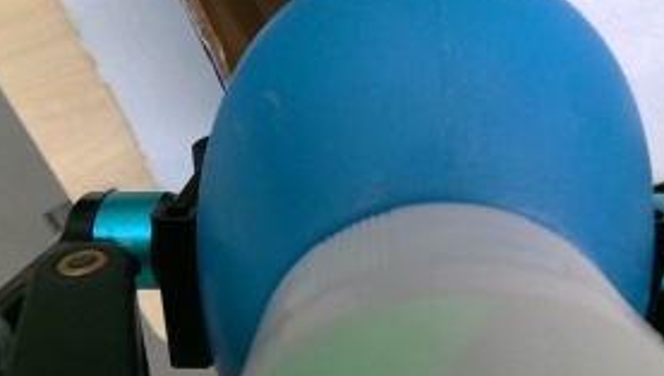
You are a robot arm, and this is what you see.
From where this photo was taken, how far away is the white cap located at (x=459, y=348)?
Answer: Maybe 5.5 centimetres.
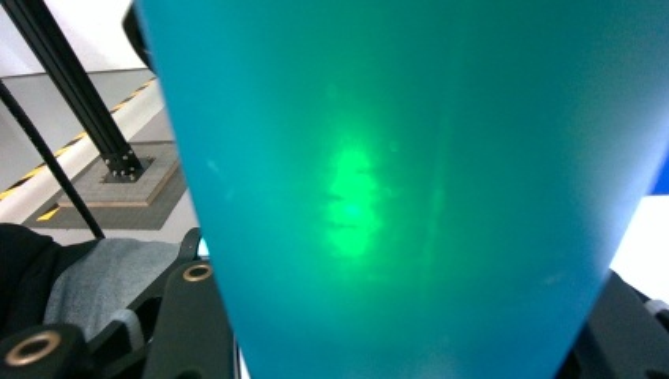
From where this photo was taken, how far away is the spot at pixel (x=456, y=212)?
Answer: Maybe 4.5 centimetres.
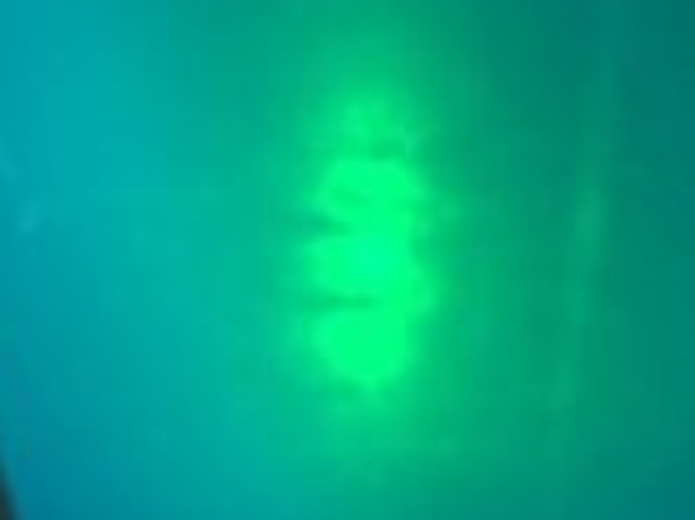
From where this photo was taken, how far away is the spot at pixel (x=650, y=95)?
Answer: Maybe 4.1 centimetres.
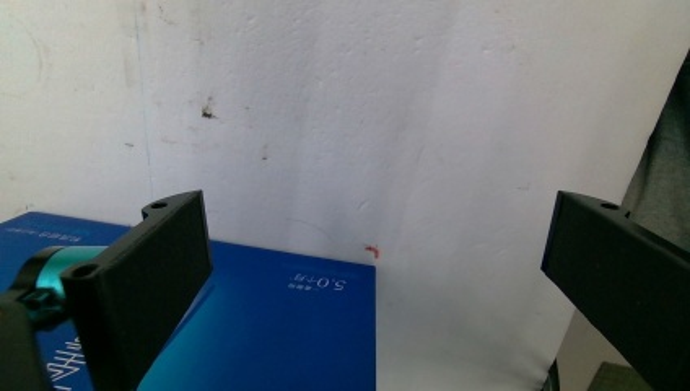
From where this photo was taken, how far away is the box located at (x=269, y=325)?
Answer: Maybe 17.5 centimetres.
